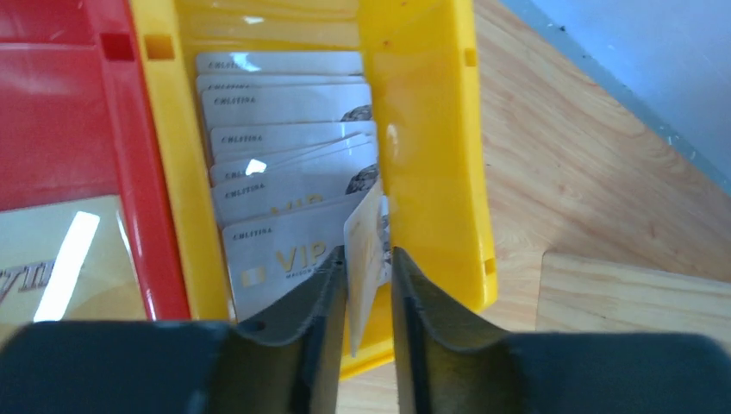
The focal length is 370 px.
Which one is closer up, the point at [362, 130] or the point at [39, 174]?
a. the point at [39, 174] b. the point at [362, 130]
a
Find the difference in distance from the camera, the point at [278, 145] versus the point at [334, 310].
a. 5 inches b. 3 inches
b
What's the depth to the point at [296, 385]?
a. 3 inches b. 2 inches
b
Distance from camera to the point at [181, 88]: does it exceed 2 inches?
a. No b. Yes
b
